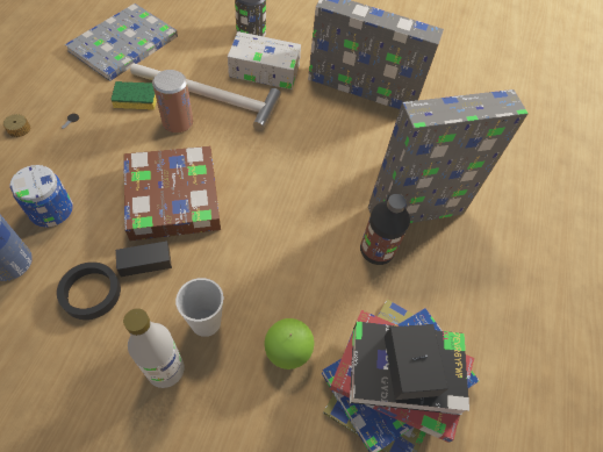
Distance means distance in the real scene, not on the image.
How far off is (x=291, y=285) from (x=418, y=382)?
30.9 centimetres

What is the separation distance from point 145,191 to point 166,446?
17.83 inches

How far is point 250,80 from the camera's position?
46.96 inches

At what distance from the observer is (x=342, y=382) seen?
0.788 meters

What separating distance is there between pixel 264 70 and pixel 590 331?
2.834ft

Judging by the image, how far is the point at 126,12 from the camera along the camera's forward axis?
1.258 meters

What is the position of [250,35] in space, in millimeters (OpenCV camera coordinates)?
(-118, -443, 1187)

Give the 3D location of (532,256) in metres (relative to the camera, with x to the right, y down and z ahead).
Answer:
(0.465, 0.061, 1.001)

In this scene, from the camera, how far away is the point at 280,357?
80.2cm

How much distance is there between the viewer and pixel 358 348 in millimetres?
783

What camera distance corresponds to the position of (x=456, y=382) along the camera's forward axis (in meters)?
0.765

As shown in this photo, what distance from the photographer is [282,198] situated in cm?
103.2

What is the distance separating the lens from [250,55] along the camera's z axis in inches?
45.37

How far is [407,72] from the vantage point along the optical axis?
1.089 metres

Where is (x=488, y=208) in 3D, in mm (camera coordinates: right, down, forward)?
(395, -37, 1054)
